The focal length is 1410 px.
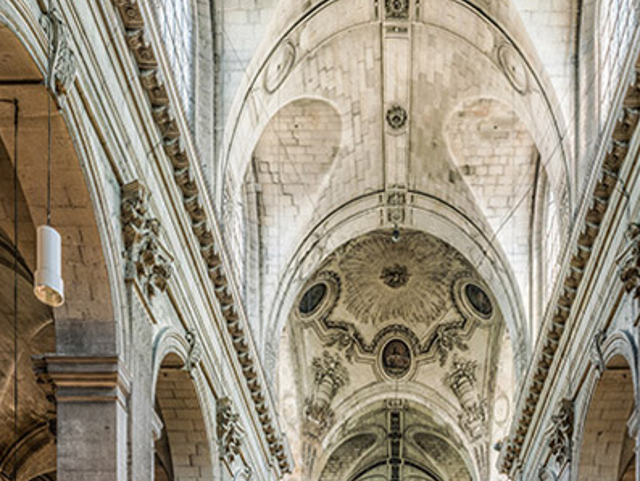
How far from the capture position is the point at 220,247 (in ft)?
88.1

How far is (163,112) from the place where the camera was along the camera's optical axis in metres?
20.9

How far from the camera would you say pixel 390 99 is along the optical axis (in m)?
35.1

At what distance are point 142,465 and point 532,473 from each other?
16.7 meters

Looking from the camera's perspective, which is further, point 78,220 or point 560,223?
point 560,223

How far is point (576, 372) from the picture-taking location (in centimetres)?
2616

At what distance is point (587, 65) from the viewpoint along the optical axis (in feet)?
86.7

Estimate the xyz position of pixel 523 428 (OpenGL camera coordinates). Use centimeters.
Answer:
(526, -486, -3604)

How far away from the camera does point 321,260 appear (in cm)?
4045

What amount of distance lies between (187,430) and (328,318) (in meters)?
21.0

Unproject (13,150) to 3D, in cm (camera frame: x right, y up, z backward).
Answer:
(-338, 97, -1591)

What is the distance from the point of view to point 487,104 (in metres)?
34.3

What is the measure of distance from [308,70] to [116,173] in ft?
46.8

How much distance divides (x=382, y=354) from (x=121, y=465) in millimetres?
32074

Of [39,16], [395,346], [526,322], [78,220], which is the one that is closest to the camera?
[39,16]

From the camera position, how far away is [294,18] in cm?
2908

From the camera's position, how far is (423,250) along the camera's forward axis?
148ft

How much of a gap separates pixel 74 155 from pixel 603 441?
12862 mm

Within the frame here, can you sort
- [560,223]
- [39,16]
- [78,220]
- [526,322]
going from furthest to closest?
1. [526,322]
2. [560,223]
3. [78,220]
4. [39,16]

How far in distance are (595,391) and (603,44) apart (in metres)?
6.11

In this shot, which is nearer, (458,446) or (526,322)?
(526,322)

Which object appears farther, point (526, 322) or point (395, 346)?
point (395, 346)

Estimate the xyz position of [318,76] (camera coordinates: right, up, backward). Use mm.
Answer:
(-18, 3723, -32745)
